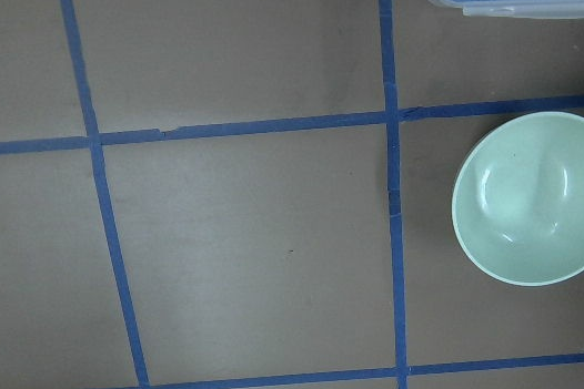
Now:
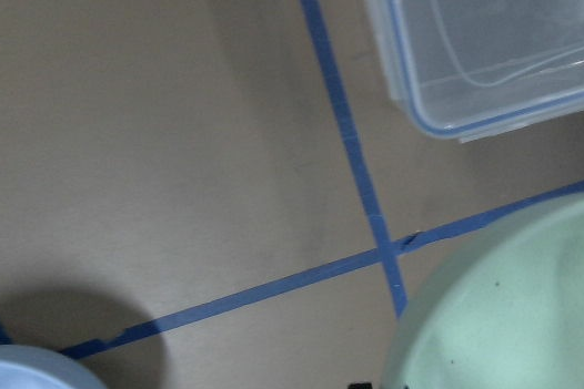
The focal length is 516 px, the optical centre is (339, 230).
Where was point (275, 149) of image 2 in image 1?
[327, 10]
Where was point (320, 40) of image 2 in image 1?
out of view
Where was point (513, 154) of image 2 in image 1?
[507, 61]
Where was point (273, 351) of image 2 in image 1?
[287, 176]
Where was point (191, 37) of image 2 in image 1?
out of view
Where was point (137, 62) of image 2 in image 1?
out of view
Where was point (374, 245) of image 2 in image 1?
[384, 108]
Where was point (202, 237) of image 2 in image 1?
[256, 67]
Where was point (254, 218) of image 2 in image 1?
[298, 62]
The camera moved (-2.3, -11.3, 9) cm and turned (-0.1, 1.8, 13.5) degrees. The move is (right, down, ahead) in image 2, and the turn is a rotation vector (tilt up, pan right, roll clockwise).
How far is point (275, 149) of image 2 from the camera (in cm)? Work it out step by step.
Match in image 1: (327, 10)
Lens distortion: small
Corrected for the turn = (327, 10) rotated by (0.1, -1.8, -13.5) degrees = (260, 19)
Parallax in y = 19 - 149 = -130 px
Pixels from centre = 19 - 230 = -211 px
Depth = (focal length * move down - pixels from centre * move ahead) / parallax = (516 * (-11.3) - (-211) * 9) / (-130) = (-5830.8 - (-1899)) / (-130) = -3931.8 / (-130) = 30.2 cm
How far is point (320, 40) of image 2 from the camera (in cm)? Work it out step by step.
Match in image 1: out of view, so can't triangulate
Estimated depth ~ 29.0 cm
